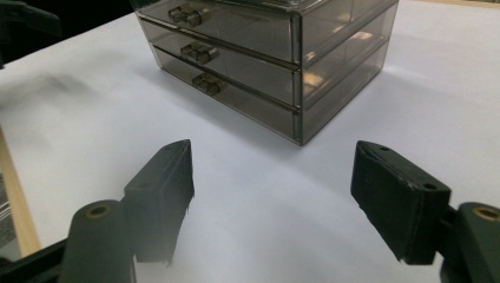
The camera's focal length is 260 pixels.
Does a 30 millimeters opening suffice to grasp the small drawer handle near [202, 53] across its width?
yes

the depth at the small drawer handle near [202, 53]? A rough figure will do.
The estimated depth of the small drawer handle near [202, 53] from the camera is 23 centimeters.

